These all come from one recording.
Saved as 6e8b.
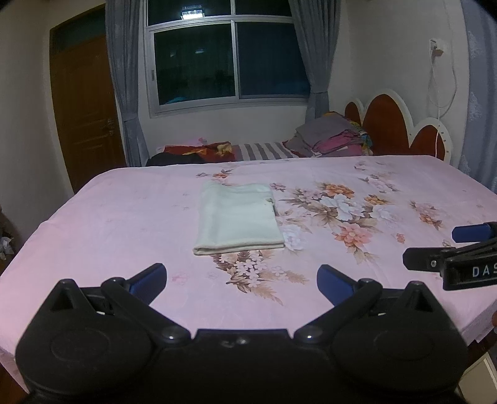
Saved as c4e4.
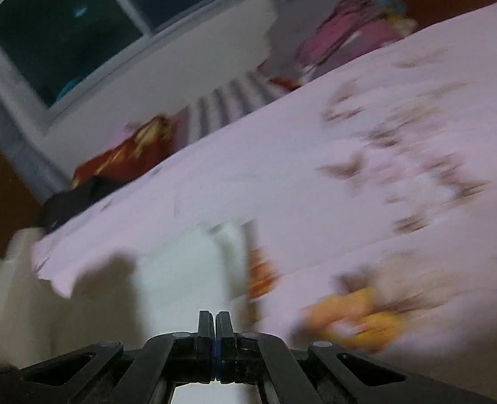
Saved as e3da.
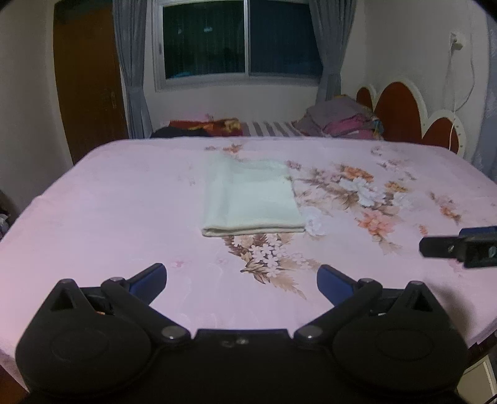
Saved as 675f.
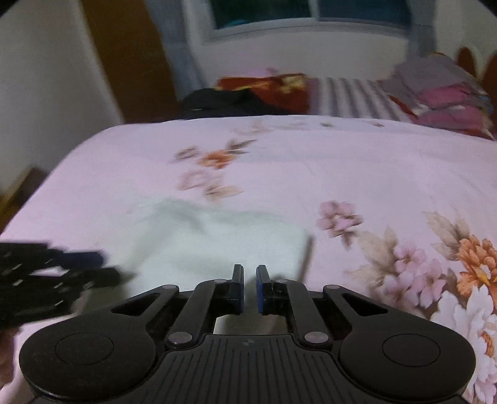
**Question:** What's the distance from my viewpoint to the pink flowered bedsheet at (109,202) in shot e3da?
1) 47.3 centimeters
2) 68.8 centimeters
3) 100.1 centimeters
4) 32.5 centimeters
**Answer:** 1)

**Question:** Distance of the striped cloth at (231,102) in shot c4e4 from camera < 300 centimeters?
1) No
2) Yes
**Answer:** 2)

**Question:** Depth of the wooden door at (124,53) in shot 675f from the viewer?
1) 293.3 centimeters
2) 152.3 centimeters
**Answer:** 2)

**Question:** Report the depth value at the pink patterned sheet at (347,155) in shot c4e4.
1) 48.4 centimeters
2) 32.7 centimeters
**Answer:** 2)

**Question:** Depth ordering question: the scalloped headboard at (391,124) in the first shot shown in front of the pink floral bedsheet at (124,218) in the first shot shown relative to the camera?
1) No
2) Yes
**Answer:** 1)

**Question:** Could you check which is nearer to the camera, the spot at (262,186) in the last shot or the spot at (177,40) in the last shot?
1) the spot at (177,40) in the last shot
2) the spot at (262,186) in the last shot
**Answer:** 2)

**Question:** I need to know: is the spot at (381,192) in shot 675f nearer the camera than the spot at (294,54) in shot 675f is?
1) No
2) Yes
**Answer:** 2)

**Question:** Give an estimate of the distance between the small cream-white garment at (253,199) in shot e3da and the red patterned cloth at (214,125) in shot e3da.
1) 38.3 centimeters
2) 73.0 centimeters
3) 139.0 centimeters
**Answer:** 3)

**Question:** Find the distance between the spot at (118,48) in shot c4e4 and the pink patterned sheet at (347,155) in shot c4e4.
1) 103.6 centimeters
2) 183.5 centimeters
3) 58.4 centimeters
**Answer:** 2)

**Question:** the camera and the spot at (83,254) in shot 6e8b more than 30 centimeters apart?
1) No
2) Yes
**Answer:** 2)

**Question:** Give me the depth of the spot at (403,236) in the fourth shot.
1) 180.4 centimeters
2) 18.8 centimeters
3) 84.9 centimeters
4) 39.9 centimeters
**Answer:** 2)

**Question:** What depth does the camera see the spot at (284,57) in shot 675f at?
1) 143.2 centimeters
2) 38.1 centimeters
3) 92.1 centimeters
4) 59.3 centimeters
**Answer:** 1)

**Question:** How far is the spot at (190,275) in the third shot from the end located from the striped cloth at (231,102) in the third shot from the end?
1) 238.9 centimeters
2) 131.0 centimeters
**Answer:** 2)

